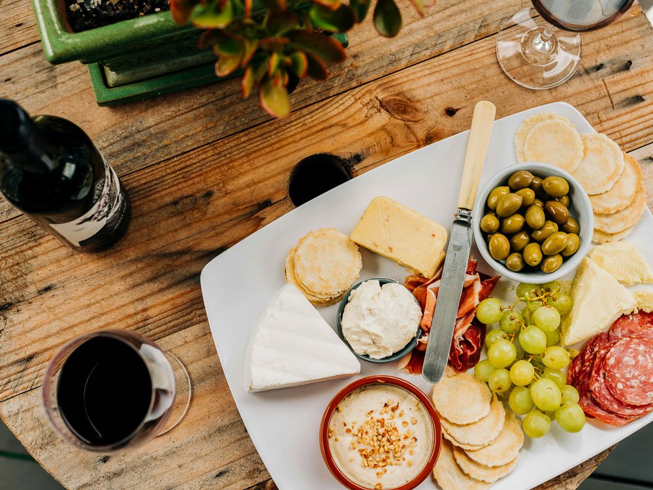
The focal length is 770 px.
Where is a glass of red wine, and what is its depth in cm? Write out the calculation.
Position in the image: (113, 391)
Edge pixels: (43, 394), (189, 387)
Size in pixels = √((189 - 43)² + (394 - 387)²) = 146 px
Physical size ≈ 10.3 cm
Distance from the camera = focal length · physical size / size in pixels = 770 · 10.3 / 146 = 54.3 cm
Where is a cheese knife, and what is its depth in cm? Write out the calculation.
Position in the image: (457, 245)
Edge pixels: (431, 381), (486, 100)
Size in pixels = √((486 - 431)² + (381 - 100)²) = 286 px
Physical size ≈ 22.2 cm
Distance from the camera = focal length · physical size / size in pixels = 770 · 22.2 / 286 = 59.8 cm
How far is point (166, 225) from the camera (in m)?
0.62
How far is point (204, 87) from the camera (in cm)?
63.3
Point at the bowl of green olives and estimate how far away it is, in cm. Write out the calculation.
Position in the image: (533, 222)
Edge pixels: (488, 181), (579, 262)
Size in pixels = √((579 - 488)² + (262 - 181)²) = 122 px
Physical size ≈ 9.3 cm
Distance from the camera = focal length · physical size / size in pixels = 770 · 9.3 / 122 = 58.7 cm
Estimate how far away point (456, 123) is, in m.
0.64
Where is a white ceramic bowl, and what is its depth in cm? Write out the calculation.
Position in the image: (575, 212)
Edge pixels: (473, 218), (593, 226)
Size in pixels = √((593 - 473)² + (226 - 218)²) = 120 px
Physical size ≈ 9.2 cm
Distance from the camera = focal length · physical size / size in pixels = 770 · 9.2 / 120 = 59.0 cm
